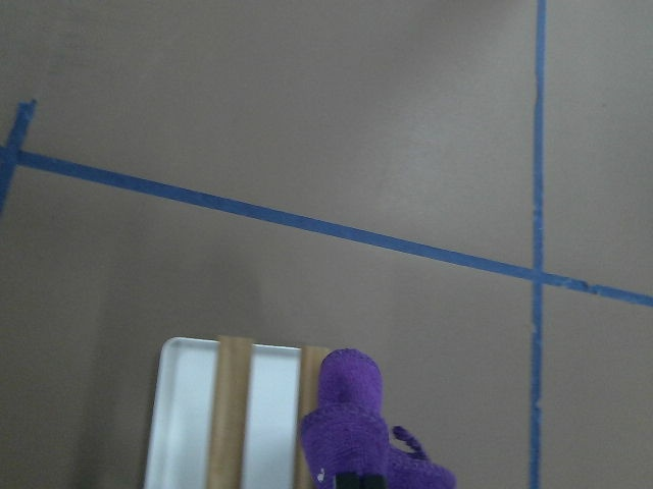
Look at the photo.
**Question:** Where along the depth axis is point 539,386, counting from the camera? Answer in inches. Return JSON.
**Answer:** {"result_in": 14.4}

**Question:** Out of point 111,261 and point 582,113, which is closer in? Return JSON.
**Answer:** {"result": "point 111,261"}

**Question:** Distance between point 539,386 and point 111,261 please
Answer in inches. Return JSON.
**Answer:** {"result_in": 12.8}

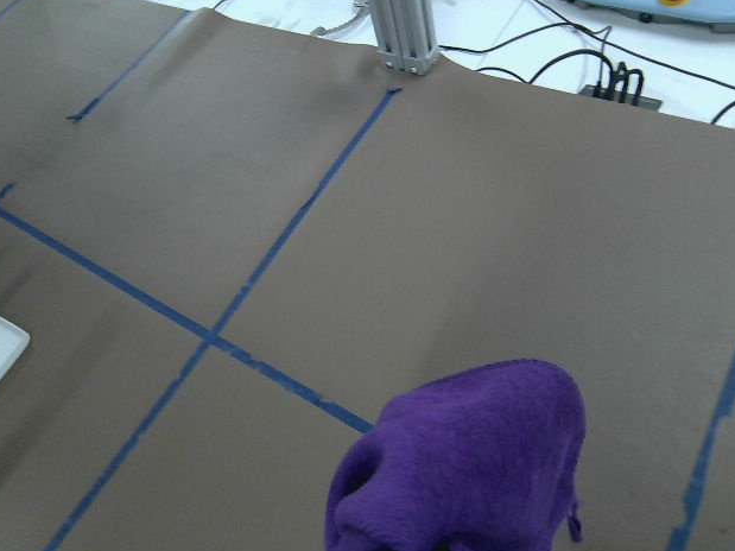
**Question:** Where along the depth axis is point 454,52, counting from the camera? Answer in inches. Return JSON.
**Answer:** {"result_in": 31.9}

**Question:** Out of point 304,457 and point 25,298, which is closer in? Return JSON.
**Answer:** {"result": "point 304,457"}

**Question:** Distance between point 471,59 and point 264,56 please
Answer in inches. Return JSON.
**Answer:** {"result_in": 11.6}

